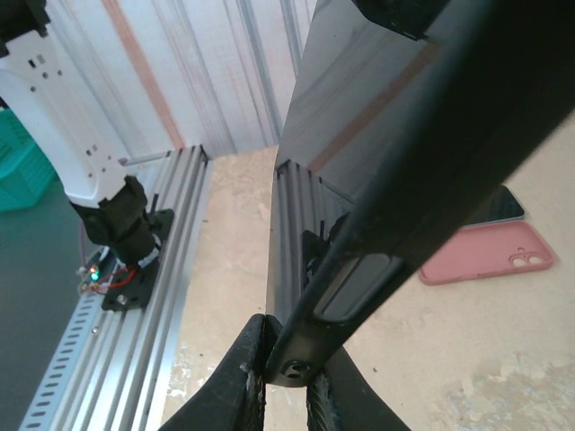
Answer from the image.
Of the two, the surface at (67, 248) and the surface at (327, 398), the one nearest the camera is the surface at (327, 398).
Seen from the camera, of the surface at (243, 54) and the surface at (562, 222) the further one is the surface at (243, 54).
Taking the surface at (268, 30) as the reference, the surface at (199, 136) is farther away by fifteen centimetres.
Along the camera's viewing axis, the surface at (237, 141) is eighty centimetres out.
